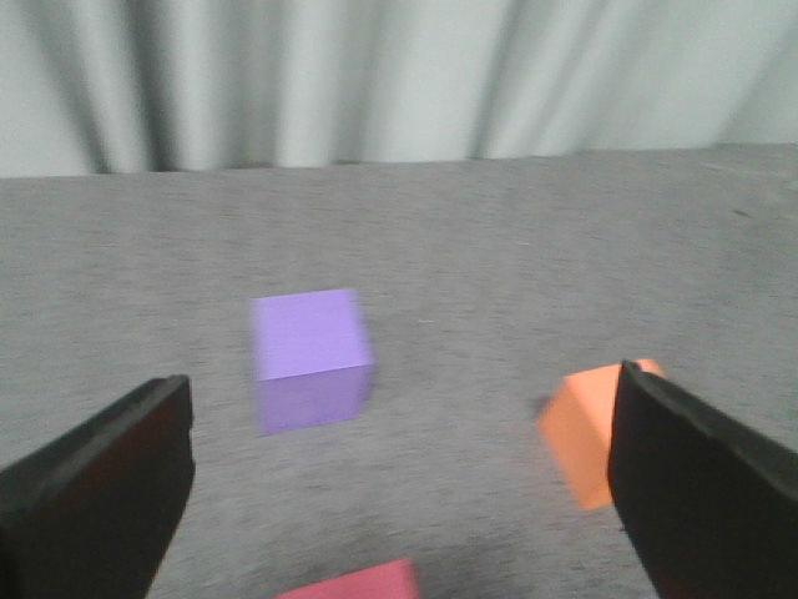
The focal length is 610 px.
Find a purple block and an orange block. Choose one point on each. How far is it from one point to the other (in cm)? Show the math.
Purple block: pixel (309, 357), depth ≈ 34.8 cm
Orange block: pixel (587, 431), depth ≈ 36.1 cm
Difference across the image ≈ 16.7 cm
Depth difference = 36.1 - 34.8 = 1.3 cm
Total distance = √(difference across the image² + depth difference²) = √(16.7² + 1.3²) = 16.8 cm
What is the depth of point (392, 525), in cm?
35.0
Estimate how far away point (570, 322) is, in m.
0.479
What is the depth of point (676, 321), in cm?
49.8
